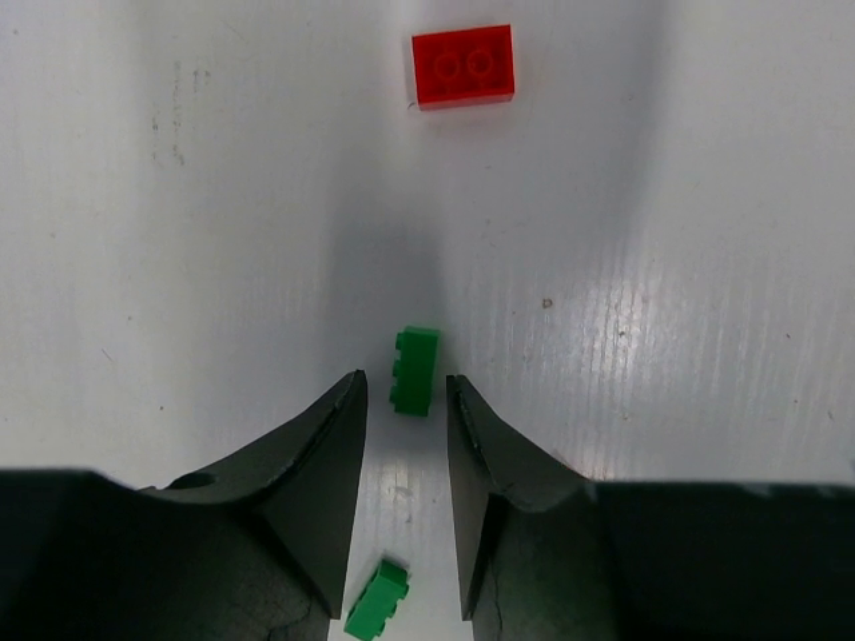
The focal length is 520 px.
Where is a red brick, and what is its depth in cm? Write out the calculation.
Location: (461, 64)
Edge pixels: (415, 73), (513, 62)
Size in the image = √((513 − 415)² + (73 − 62)²) = 99 px
Real size ≈ 2.4 cm
Depth = focal length × real size ÷ size in the image = 520 × 2.4 ÷ 99 = 12.6 cm
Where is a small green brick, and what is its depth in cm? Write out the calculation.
Location: (414, 371)
Edge pixels: (407, 415), (419, 327)
Size in the image = √((419 − 407)² + (415 − 327)²) = 89 px
Real size ≈ 2.6 cm
Depth = focal length × real size ÷ size in the image = 520 × 2.6 ÷ 89 = 15.2 cm
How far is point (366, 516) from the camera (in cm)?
16.1
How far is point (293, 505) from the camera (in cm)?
6.8
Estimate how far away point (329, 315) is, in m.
0.149
